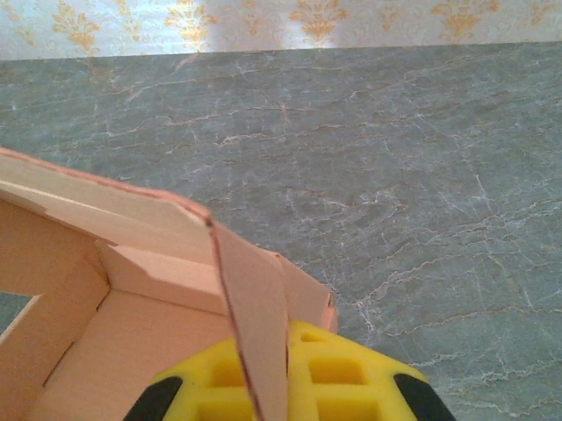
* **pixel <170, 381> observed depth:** 0.06 m
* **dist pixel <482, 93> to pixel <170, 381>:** 0.34 m
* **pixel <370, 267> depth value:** 0.22 m
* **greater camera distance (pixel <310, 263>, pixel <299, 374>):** Pixel <310, 263>
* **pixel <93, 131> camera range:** 0.33 m
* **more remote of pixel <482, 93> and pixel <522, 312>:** Pixel <482, 93>
